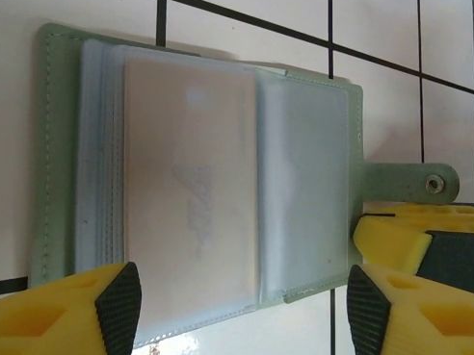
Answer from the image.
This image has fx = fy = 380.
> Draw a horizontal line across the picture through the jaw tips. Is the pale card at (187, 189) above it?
Yes.
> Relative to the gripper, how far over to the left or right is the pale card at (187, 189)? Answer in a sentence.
The lateral move that lines the hand up with the pale card at (187, 189) is 0.8 inches to the left.
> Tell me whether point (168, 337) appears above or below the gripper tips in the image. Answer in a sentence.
In the image, point (168, 337) is below the gripper tips.
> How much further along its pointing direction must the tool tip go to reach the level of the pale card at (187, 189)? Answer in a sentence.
The pale card at (187, 189) lies ahead of the gripper tips, along the gripper axis, by 1.7 inches.
